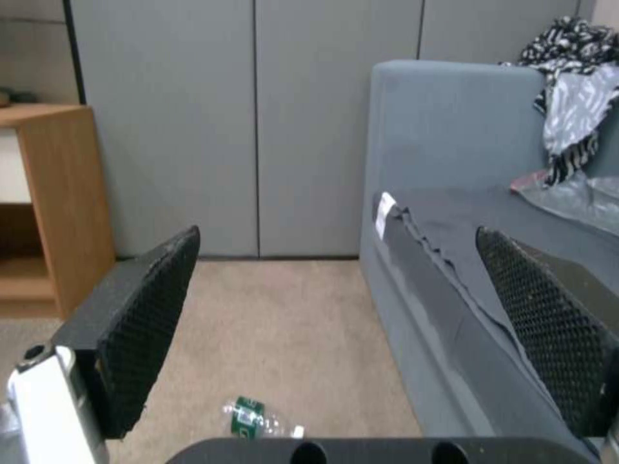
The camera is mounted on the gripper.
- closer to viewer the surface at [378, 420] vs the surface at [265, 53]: the surface at [378, 420]
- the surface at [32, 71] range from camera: 41.8 inches
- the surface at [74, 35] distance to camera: 41.2 inches
